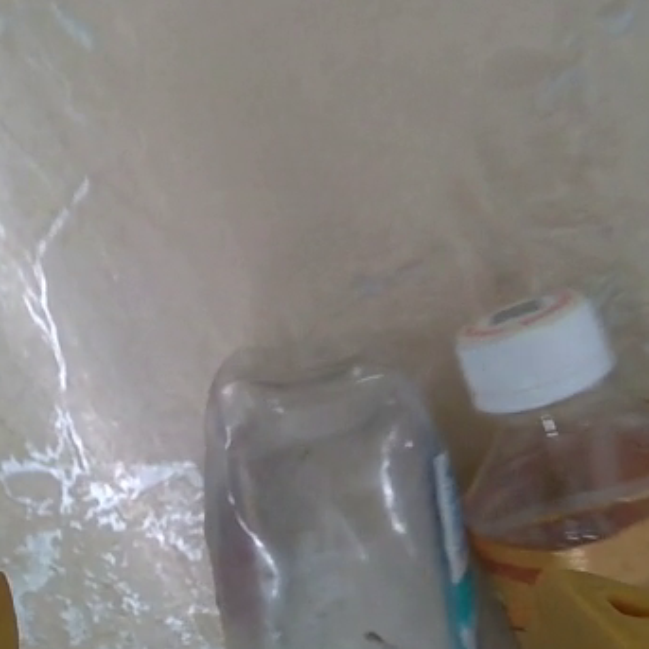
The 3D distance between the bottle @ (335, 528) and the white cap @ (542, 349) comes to 56 mm.
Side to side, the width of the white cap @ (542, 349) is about 30 mm.
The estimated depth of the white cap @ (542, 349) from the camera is 151 mm.
